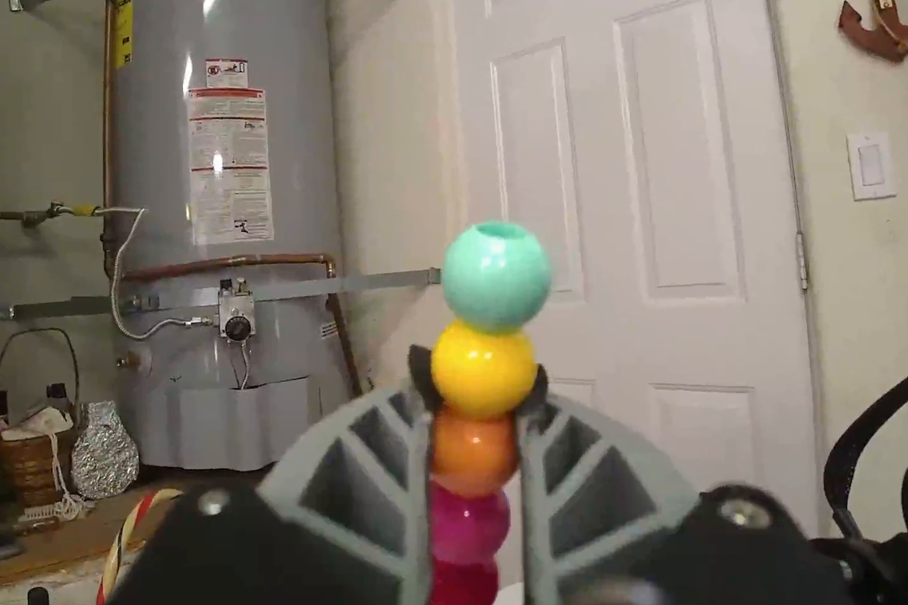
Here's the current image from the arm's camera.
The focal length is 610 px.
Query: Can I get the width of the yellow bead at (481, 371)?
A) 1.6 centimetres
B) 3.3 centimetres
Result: A
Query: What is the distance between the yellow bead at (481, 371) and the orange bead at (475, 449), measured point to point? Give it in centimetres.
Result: 1.6 centimetres
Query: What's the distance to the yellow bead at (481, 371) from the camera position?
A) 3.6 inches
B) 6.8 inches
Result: A
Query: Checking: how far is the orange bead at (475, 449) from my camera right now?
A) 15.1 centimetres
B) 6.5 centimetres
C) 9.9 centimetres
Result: C
